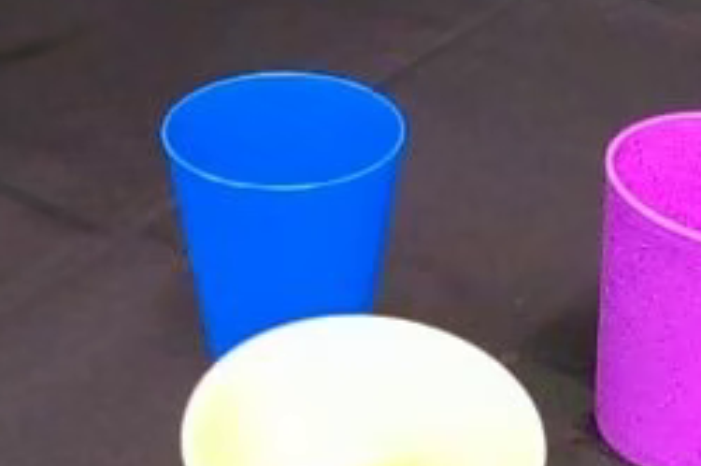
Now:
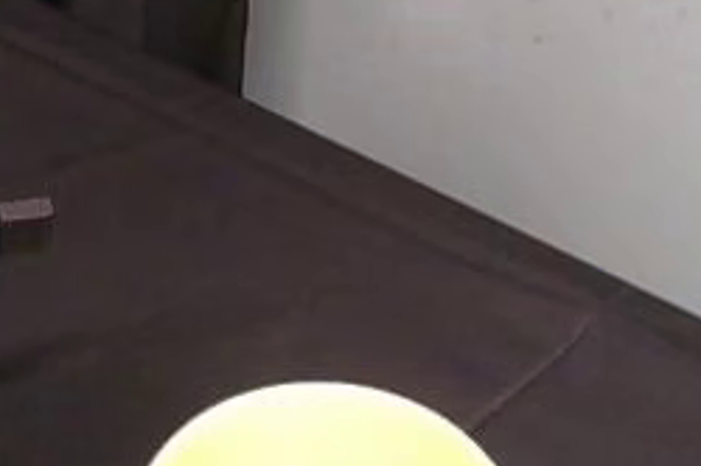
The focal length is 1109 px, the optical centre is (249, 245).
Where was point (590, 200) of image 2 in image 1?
out of view
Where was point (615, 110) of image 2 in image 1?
out of view
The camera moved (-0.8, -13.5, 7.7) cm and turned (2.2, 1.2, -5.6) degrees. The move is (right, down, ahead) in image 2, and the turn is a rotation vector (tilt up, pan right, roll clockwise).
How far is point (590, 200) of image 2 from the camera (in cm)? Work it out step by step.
Match in image 1: out of view, so can't triangulate
Depth ~ 84.9 cm
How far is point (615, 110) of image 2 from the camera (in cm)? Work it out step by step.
Match in image 1: out of view, so can't triangulate
Depth ~ 80.7 cm
